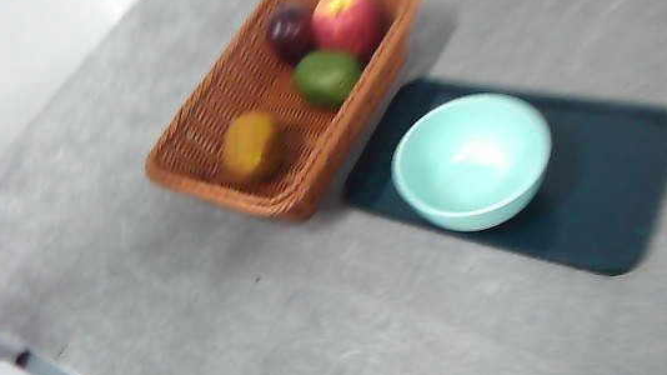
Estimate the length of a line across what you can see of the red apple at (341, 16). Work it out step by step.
Real span ≈ 6.7 cm
Opposite edges: (315, 10), (381, 26)
Span in pixels = sqrt((381 - 315)^2 + (26 - 10)^2) = 68 px
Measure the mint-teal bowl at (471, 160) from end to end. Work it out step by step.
Real span ≈ 12.2 cm
Opposite edges: (420, 214), (529, 105)
Span in pixels = sqrt((529 - 420)^2 + (214 - 105)^2) = 154 px
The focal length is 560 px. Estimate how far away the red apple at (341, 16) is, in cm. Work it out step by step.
Depth = focal length * real span / span in pixels = 560 * 6.7 / 68 = 55.2 cm
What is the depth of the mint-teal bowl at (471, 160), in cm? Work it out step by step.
Depth = focal length * real span / span in pixels = 560 * 12.2 / 154 = 44.4 cm
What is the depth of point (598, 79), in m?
0.51
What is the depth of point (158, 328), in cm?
52.6
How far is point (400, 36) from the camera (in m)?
0.54
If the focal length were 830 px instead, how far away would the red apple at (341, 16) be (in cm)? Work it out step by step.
Depth = focal length * real span / span in pixels = 830 * 6.7 / 68 = 81.8 cm
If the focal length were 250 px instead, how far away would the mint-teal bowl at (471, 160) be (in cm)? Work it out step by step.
Depth = focal length * real span / span in pixels = 250 * 12.2 / 154 = 19.8 cm
